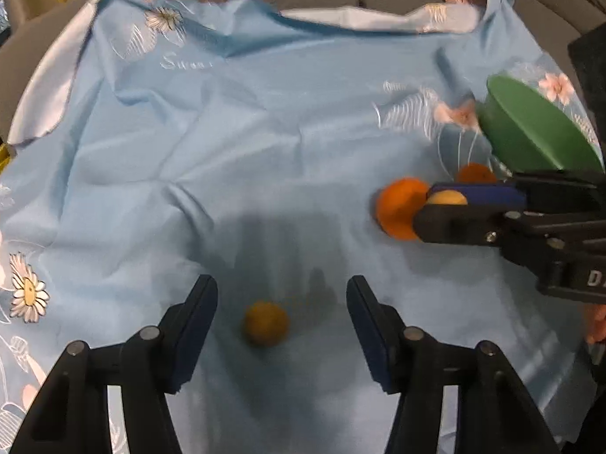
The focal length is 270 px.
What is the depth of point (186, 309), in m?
0.089
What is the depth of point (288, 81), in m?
0.320
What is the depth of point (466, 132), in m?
0.220
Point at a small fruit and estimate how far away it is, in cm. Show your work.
Pixel: (264, 324)
Endpoints: (242, 322), (289, 327)
Apparent size = √((289 − 242)² + (327 − 322)²) = 47 px
Actual size ≈ 2.6 cm
Distance = focal length × actual size / apparent size = 270 × 2.6 / 47 = 14.9 cm
